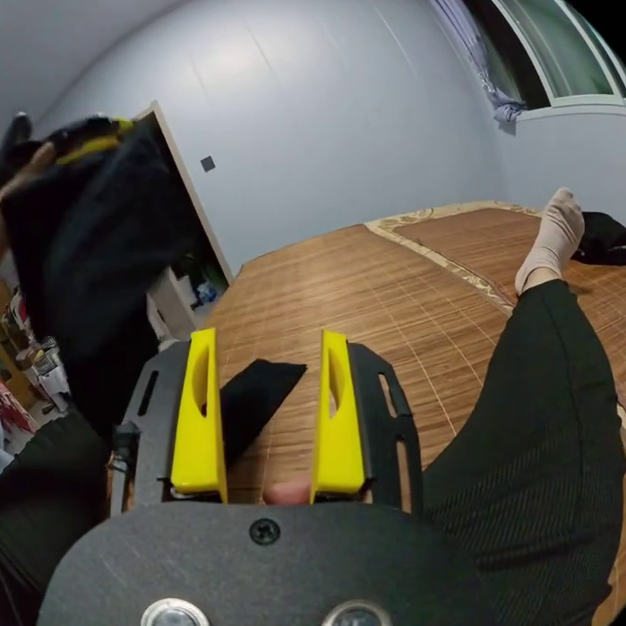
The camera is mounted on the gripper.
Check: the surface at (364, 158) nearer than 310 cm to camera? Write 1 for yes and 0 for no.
1
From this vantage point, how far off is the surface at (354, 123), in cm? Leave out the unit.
179.9
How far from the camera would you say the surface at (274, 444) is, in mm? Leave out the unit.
372
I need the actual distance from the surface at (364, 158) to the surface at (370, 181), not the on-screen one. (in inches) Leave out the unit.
7.8
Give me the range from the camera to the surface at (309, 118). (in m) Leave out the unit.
1.829
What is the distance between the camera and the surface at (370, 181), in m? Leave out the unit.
2.003
